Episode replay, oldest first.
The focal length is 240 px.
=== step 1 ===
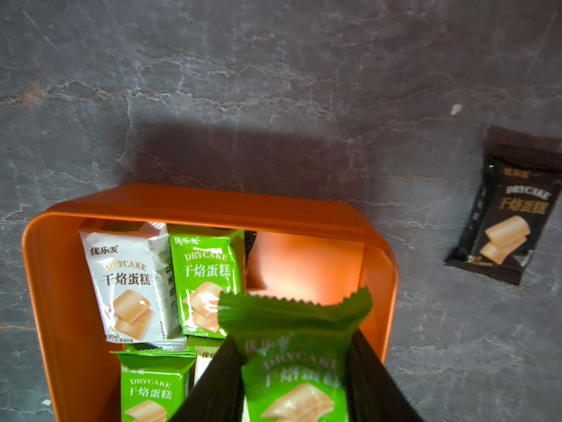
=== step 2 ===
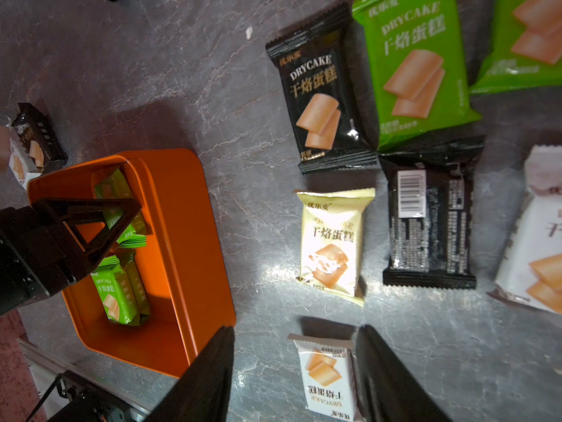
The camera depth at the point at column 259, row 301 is 0.232 m.
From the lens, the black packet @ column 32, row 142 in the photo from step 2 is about 0.314 m away.
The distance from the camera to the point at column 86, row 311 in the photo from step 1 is 0.161 m.
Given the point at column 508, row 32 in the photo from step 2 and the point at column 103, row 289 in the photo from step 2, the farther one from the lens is the point at column 103, row 289 in the photo from step 2.
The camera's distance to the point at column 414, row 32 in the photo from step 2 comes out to 0.119 m.
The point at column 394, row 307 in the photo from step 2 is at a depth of 0.174 m.
